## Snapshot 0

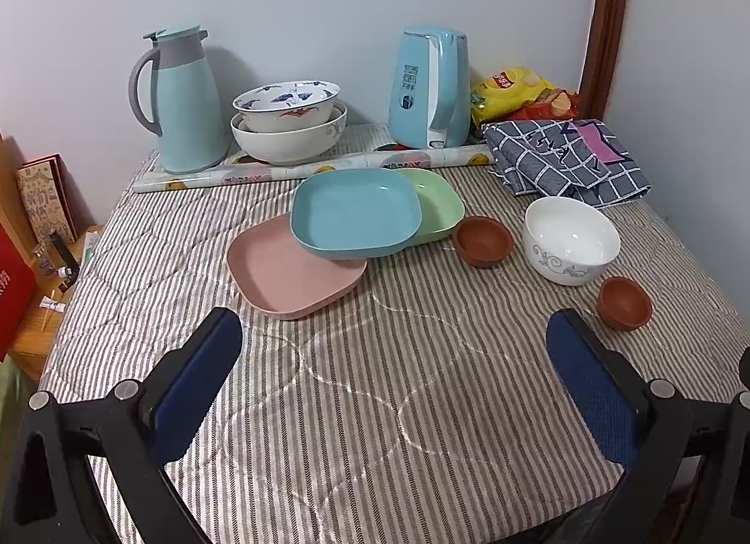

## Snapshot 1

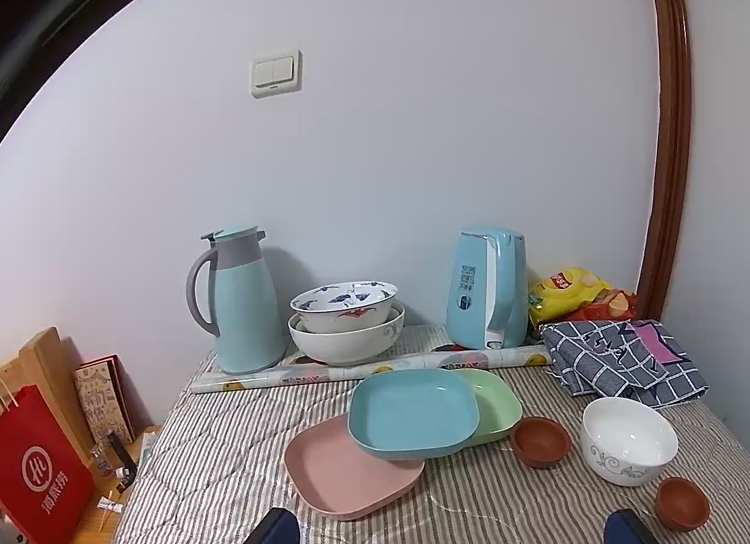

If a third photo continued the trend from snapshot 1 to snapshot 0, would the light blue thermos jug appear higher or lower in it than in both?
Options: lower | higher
higher
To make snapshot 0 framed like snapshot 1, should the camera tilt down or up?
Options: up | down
up
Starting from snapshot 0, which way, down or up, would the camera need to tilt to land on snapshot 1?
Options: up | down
up
